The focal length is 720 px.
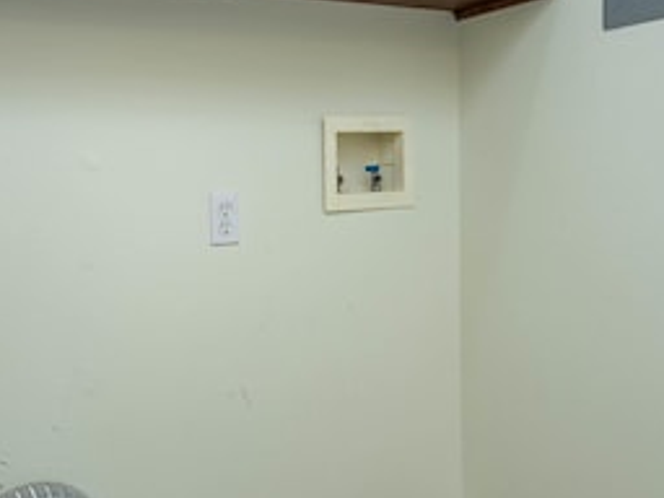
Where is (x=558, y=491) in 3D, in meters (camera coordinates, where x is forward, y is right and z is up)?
(1.80, 0.48, -0.53)

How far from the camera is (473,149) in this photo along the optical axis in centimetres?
191

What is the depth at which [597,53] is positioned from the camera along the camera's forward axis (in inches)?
63.0

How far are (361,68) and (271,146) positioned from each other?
1.02 ft

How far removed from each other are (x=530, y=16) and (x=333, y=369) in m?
0.94

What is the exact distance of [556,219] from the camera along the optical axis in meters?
1.73

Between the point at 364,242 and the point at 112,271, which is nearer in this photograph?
the point at 112,271

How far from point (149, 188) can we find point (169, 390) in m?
0.45

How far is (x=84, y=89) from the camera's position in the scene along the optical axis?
1394mm

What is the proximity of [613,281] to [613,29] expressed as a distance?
0.51m

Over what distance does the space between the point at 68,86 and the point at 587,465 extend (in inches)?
54.0

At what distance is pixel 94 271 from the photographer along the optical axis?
4.76ft

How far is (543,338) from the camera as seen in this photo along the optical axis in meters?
1.80

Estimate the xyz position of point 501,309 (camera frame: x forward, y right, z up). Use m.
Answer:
(1.89, 0.39, -0.14)

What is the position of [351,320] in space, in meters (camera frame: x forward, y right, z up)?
(1.82, 0.03, -0.17)

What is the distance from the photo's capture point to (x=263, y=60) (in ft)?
5.29

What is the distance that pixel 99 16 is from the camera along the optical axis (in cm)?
139

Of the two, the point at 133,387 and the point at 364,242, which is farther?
the point at 364,242

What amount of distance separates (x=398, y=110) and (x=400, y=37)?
0.59 feet

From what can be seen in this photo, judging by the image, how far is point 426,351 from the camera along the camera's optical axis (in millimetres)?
1955
